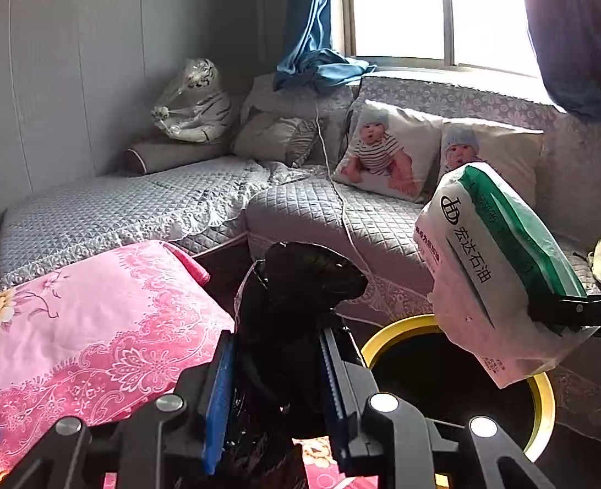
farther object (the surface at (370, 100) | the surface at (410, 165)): the surface at (370, 100)
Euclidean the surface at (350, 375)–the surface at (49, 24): 2065 mm
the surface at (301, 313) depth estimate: 119 mm
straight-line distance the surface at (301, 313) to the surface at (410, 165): 1203 mm
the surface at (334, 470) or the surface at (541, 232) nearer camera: the surface at (541, 232)
